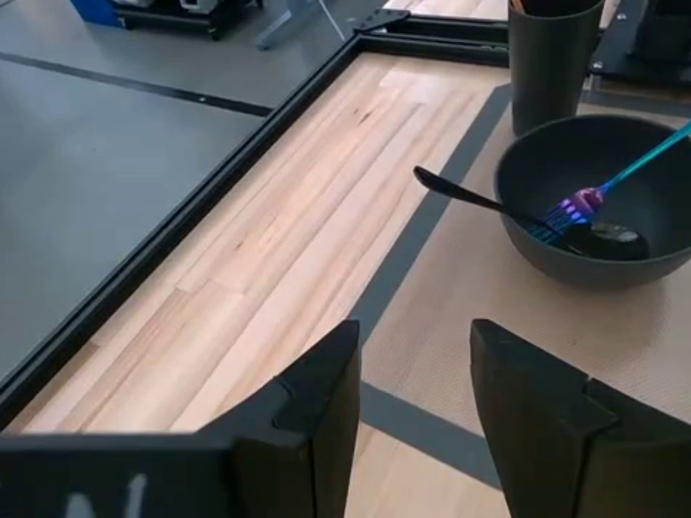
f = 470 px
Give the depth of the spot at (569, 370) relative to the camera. The spot at (569, 370) sits 74 mm from the camera.
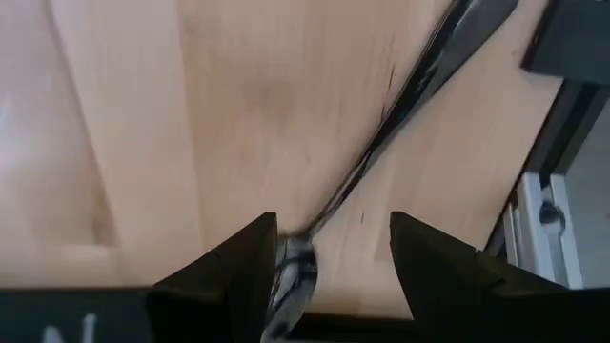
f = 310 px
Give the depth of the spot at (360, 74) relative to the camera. The spot at (360, 74) sits 125 mm from the camera.
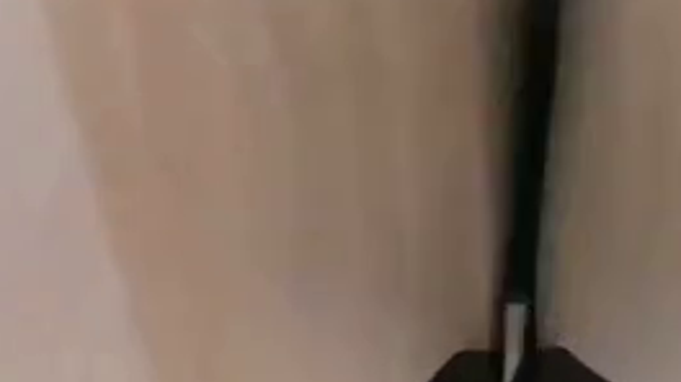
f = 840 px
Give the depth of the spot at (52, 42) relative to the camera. The spot at (52, 42) sits 93 mm from the camera.
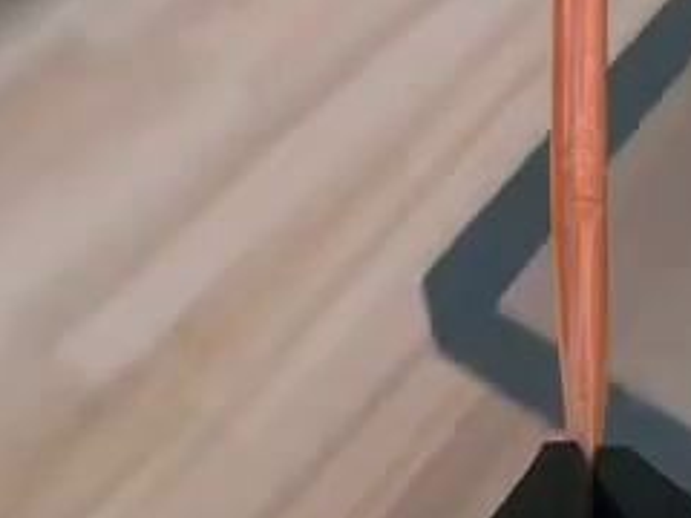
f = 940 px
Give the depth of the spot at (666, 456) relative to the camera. The spot at (666, 456) sits 278 mm from the camera.
